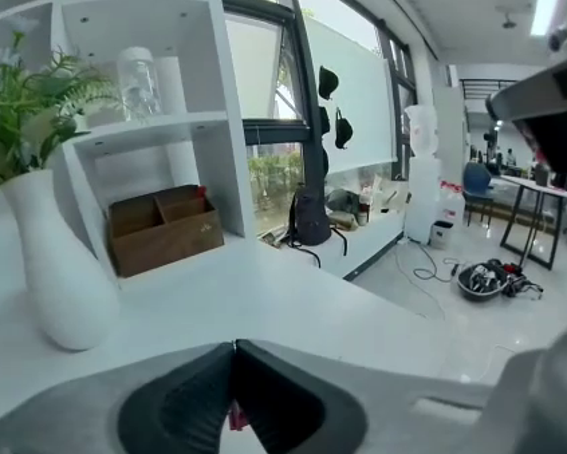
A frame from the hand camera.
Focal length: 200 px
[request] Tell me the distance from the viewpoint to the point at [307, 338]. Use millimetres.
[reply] 186 millimetres, roughly.
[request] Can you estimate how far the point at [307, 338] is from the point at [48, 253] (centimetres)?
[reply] They're about 27.2 centimetres apart.
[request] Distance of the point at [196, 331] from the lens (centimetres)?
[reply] It's about 18.7 centimetres away.
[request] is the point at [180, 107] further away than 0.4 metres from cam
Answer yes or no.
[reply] yes
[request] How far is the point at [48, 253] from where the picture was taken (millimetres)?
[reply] About 110 millimetres from the camera.
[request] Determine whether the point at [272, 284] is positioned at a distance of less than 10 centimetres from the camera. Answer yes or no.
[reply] no
